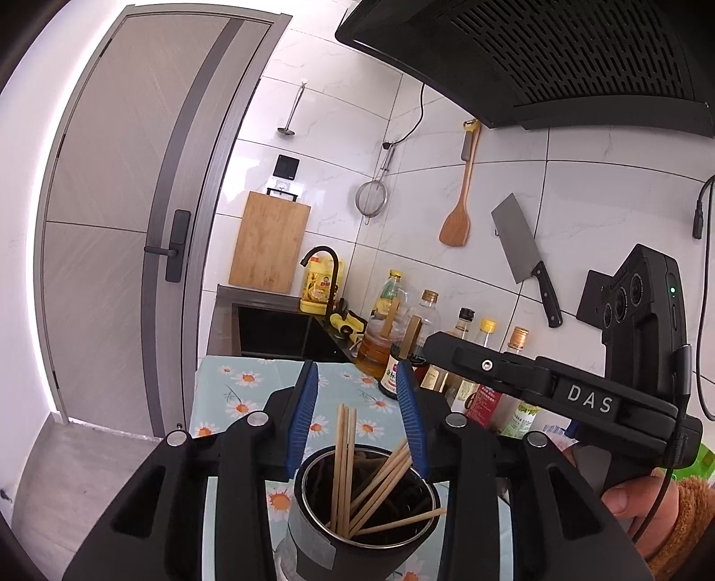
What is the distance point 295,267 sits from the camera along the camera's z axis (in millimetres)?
1087

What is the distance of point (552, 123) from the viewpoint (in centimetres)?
38.6

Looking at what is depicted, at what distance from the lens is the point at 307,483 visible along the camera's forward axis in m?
0.159

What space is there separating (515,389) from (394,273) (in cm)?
70.3

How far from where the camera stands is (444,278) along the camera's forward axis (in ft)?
2.271

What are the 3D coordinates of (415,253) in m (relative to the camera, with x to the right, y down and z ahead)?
(0.168, -0.137, 0.811)

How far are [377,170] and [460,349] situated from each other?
1.112 metres

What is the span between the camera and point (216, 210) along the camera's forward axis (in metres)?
0.907

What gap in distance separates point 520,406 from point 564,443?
120 mm

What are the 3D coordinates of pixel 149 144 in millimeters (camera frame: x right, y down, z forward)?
(-813, -600, 705)

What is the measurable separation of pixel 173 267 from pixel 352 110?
979 mm

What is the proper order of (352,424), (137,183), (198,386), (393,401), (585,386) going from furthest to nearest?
(137,183)
(393,401)
(198,386)
(352,424)
(585,386)

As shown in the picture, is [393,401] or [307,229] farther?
[307,229]

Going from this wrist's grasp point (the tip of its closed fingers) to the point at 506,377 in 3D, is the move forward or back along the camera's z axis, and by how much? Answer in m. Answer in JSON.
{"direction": "back", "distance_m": 0.022}

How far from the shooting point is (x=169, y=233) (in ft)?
2.816

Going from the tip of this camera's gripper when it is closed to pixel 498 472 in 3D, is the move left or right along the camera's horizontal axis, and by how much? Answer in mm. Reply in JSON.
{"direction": "right", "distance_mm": 41}

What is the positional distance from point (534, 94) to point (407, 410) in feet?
2.039

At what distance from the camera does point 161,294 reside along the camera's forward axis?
35.60 inches

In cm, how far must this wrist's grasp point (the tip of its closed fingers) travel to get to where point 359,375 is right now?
58.6

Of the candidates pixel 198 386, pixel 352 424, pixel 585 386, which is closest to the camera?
pixel 585 386

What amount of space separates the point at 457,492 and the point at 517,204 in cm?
58.5

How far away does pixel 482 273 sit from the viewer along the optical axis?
58.1 centimetres

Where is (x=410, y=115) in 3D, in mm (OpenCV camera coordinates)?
(205, -736, 920)

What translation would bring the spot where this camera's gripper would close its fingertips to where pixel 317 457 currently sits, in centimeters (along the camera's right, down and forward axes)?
(-3.1, 8.6, 5.5)

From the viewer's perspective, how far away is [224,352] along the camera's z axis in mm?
606

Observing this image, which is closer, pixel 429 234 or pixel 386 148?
pixel 429 234

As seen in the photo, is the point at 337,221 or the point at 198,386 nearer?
the point at 198,386
